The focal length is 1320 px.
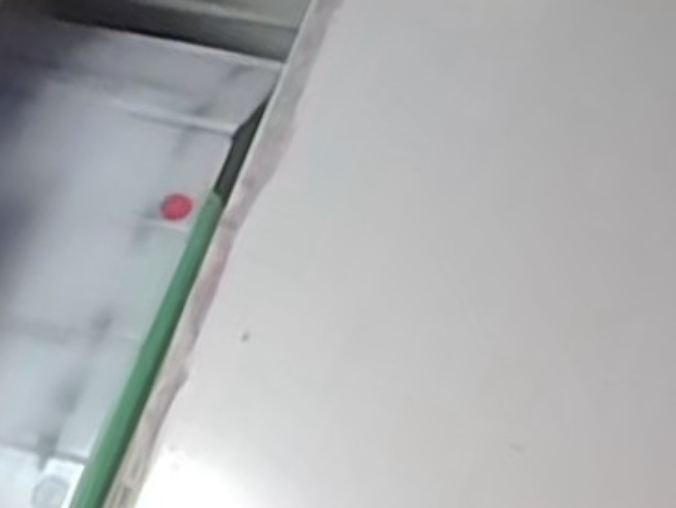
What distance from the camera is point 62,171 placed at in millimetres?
435

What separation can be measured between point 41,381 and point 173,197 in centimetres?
6.8

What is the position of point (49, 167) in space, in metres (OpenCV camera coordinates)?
(-0.092, -0.028, 0.436)

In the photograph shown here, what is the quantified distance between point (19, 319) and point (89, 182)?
1.95 inches

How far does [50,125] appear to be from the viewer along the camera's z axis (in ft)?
1.467

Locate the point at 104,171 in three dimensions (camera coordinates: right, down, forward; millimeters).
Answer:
(-74, -27, 431)

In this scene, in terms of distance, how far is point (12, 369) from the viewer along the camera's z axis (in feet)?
1.320

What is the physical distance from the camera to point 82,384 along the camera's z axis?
397 millimetres

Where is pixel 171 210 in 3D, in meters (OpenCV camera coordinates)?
(-0.051, -0.014, 0.420)

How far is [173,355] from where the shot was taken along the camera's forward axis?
0.406 meters

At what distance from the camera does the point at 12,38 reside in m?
0.477

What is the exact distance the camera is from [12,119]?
1.478ft

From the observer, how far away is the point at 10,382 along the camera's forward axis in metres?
0.401

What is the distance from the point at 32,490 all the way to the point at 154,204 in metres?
0.095

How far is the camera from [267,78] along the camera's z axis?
0.460 m
